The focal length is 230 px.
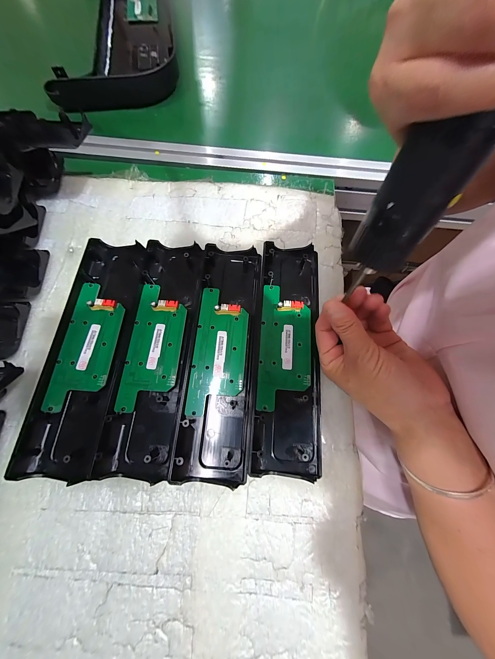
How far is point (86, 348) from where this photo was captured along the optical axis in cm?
23.8

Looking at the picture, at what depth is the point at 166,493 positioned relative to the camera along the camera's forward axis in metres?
0.21

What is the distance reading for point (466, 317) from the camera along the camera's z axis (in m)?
0.14

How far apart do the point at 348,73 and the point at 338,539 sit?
2.366 feet

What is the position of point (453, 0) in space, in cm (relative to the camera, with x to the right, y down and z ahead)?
(6.2, -9.9, 6.8)

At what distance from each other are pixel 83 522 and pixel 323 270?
0.36 metres

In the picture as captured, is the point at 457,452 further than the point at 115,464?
No

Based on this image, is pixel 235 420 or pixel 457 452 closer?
pixel 457 452

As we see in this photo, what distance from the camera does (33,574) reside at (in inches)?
7.47

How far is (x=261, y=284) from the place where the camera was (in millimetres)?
266

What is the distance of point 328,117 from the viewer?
17.48 inches

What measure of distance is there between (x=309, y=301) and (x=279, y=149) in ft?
1.27

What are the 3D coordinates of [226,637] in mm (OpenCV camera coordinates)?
(-17, 245, 181)

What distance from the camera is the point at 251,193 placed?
1.056 feet

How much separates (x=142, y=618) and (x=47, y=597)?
0.08 m

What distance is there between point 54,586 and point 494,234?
0.41 meters

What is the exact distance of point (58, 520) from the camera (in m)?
0.20

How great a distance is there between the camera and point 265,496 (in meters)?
0.21

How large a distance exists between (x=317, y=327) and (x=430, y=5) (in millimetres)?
168

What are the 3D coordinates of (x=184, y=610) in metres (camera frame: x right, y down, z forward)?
(-0.051, 0.228, 0.185)

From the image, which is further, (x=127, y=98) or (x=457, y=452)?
(x=127, y=98)

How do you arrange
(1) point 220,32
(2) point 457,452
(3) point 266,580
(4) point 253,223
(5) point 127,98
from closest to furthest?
(2) point 457,452, (3) point 266,580, (4) point 253,223, (5) point 127,98, (1) point 220,32

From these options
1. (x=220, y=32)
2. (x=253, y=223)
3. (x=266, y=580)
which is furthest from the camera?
(x=220, y=32)
